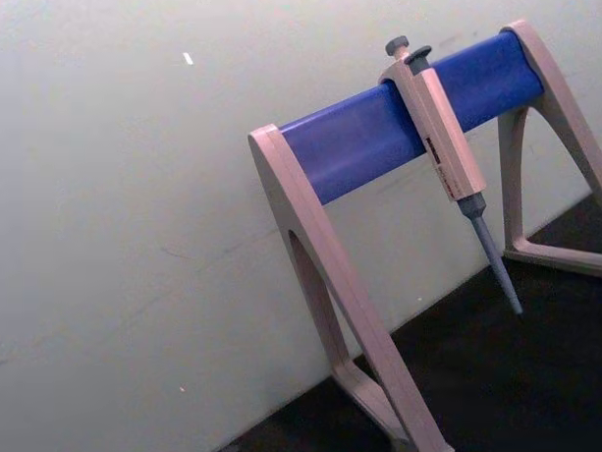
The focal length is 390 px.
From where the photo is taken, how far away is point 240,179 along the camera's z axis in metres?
0.435

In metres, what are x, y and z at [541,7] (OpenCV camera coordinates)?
(0.350, -0.318, 0.547)

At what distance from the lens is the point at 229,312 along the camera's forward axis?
44.7 cm

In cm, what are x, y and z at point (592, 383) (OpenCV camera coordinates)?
(24.4, 13.2, 32.0)

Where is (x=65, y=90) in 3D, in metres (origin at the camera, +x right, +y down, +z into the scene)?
(-0.224, -0.128, 0.365)

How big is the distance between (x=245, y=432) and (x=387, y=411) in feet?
0.584

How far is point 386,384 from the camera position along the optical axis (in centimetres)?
29.0

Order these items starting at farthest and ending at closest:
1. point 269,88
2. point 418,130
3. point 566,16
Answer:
point 566,16
point 269,88
point 418,130

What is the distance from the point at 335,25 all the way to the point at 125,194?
304 mm

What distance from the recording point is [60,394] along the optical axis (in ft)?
1.307

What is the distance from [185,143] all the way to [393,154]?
0.220 meters

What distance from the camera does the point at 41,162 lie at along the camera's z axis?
365mm

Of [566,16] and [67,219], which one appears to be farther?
[566,16]

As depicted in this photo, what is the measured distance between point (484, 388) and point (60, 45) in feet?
1.675

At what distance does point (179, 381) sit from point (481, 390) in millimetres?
315

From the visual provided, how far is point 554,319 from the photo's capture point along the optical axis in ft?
1.291

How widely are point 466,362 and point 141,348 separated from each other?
1.126ft

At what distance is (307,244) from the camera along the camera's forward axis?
0.295 m

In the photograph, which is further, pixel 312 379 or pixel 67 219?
pixel 312 379

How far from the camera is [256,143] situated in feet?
0.940

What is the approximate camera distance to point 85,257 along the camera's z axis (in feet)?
1.276

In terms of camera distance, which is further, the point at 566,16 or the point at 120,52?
the point at 566,16

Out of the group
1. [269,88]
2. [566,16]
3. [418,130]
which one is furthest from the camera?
[566,16]
